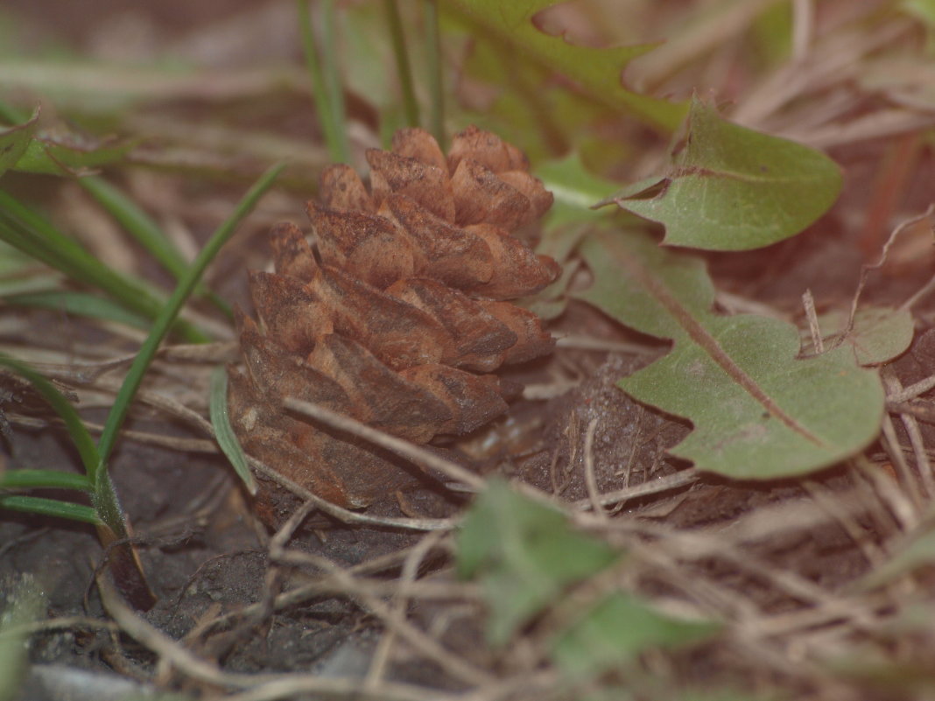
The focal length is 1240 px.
Give me the depth of the green leaf located at (731, 369). (in mm) Just the number. -> 135
what depth is point (95, 227) at
(in mm) Just the number. -> 178
Distance from the brown pine cone located at (392, 312) to the green leaf located at (731, 369), in mm? Just the number. -> 38
Guess how far point (288, 255) is from the lens. (in mm) Just the number. -> 132
What distance is the brown pine cone located at (392, 312) from the camera at, in mm? Just the number. -> 125
Between point (398, 221) and point (37, 193), which is nearer the lens? -> point (398, 221)
How far off is the thin green stem located at (171, 316) from point (37, 193), in mm? Just the number. -> 50
